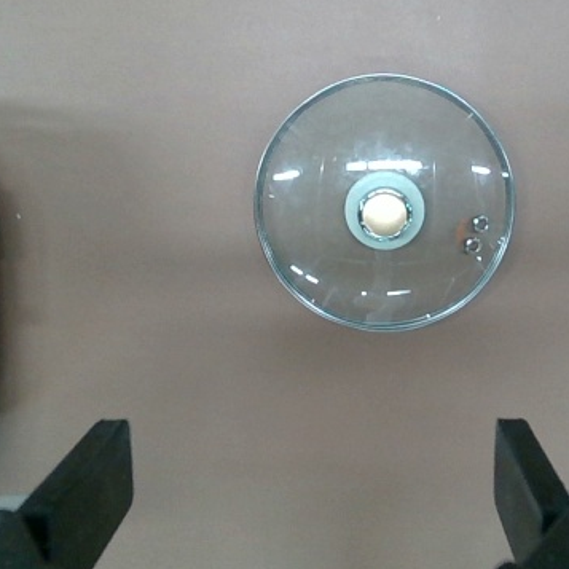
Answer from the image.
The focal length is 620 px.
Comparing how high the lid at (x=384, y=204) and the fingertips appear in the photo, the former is higher.
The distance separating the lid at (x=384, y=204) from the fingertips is 356 mm.
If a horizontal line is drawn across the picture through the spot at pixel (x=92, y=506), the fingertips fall above it.
